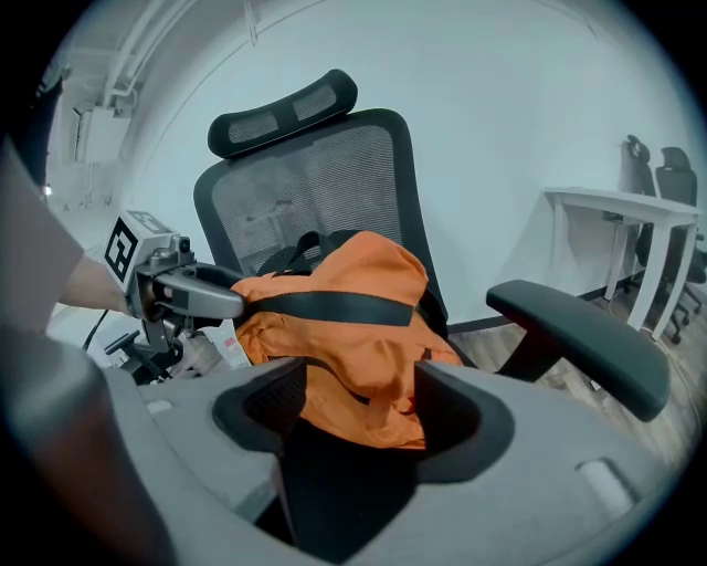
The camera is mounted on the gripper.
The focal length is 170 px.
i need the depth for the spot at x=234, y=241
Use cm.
35.4 cm
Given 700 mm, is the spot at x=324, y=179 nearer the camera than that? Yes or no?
Yes
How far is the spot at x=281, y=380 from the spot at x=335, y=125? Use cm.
47.1 cm
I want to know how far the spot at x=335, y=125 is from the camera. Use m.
0.308 m
